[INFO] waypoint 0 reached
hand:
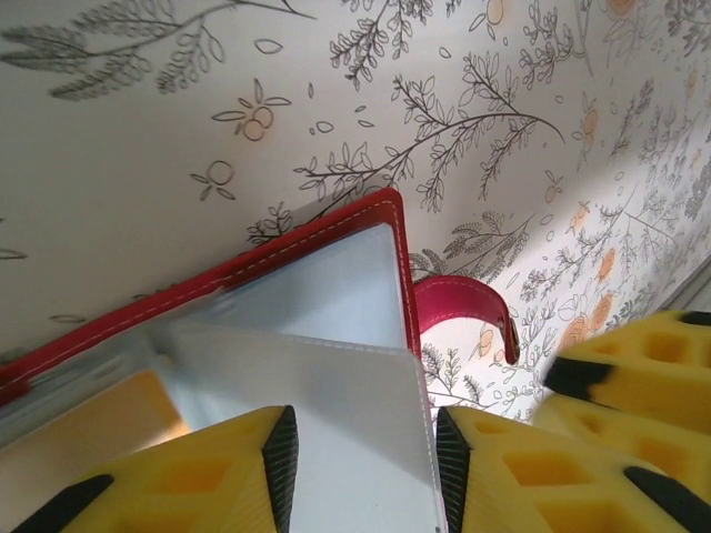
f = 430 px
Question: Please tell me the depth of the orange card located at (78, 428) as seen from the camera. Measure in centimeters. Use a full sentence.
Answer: Relative to the camera, the orange card located at (78, 428) sits at a depth of 8.3 centimetres.

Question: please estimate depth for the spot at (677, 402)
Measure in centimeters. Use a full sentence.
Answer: The spot at (677, 402) lies at roughly 10.8 centimetres from the camera.

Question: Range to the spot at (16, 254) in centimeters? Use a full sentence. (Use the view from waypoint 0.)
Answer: The spot at (16, 254) is at a depth of 7.9 centimetres.

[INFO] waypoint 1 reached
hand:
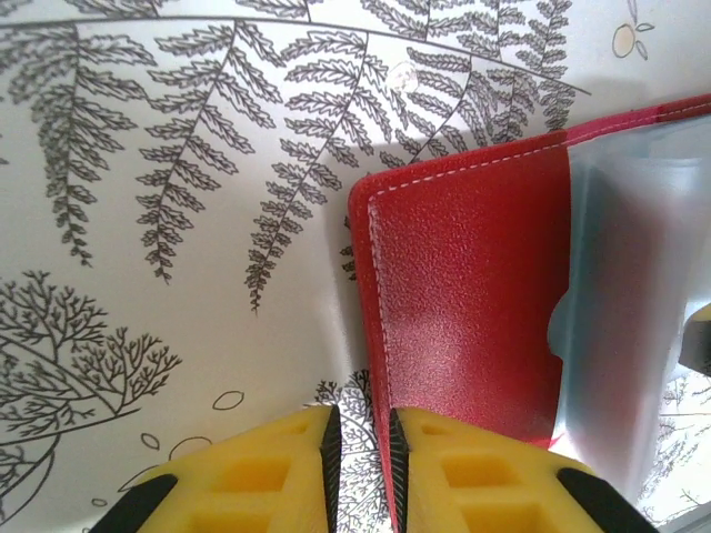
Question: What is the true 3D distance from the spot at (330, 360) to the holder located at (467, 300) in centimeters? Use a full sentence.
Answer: The distance from the spot at (330, 360) to the holder located at (467, 300) is 3.6 centimetres.

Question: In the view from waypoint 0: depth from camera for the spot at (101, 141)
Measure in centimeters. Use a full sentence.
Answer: The camera is separated from the spot at (101, 141) by 8.2 centimetres.

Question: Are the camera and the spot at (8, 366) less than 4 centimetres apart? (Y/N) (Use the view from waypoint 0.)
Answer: N

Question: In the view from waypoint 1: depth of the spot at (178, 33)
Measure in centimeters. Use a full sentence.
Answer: The depth of the spot at (178, 33) is 6.7 centimetres.

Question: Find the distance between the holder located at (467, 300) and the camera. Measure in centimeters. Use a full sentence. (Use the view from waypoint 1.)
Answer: The camera is separated from the holder located at (467, 300) by 10.6 centimetres.

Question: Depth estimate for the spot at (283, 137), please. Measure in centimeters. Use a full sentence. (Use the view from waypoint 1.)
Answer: The spot at (283, 137) appears at a camera distance of 7.9 centimetres.

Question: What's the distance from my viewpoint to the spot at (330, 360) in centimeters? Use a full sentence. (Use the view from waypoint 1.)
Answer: The spot at (330, 360) appears at a camera distance of 9.9 centimetres.

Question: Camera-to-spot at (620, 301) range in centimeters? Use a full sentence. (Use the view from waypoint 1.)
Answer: The estimated depth of the spot at (620, 301) from the camera is 11.5 centimetres.

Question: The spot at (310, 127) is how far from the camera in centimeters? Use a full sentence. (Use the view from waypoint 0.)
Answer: The z-distance from the camera to the spot at (310, 127) is 11.1 centimetres.

